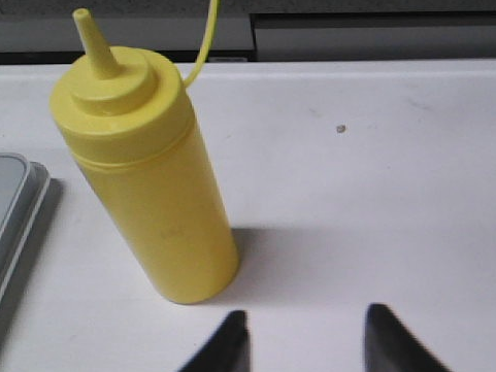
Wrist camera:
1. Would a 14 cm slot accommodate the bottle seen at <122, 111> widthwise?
yes
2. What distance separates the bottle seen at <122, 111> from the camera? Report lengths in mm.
219 mm
